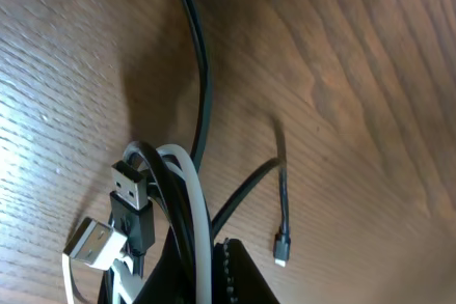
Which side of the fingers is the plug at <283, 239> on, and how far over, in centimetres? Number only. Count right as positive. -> 5.1
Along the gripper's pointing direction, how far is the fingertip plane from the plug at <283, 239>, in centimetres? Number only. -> 10.5
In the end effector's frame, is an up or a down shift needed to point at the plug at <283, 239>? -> down
